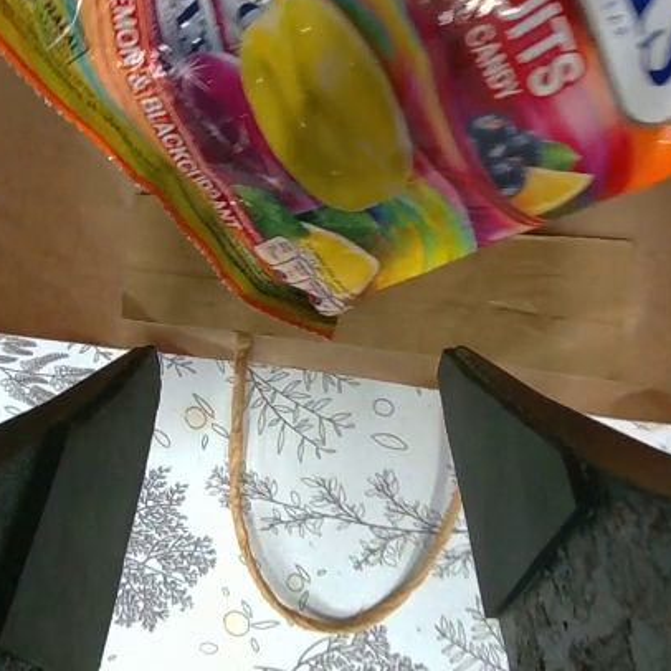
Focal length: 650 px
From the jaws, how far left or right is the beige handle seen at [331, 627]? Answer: 1.1 cm to the right
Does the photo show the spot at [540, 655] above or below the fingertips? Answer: below
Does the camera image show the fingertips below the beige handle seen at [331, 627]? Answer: no
